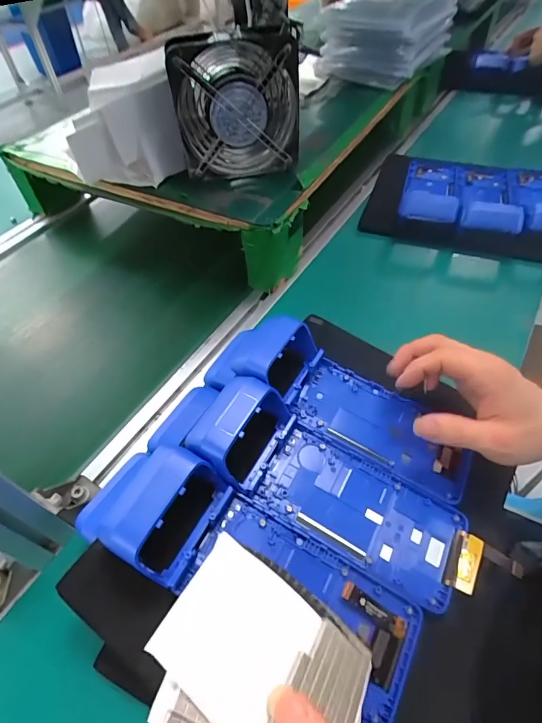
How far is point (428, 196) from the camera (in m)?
0.632
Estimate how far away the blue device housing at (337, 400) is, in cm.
37.8
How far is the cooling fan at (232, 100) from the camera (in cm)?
49.3
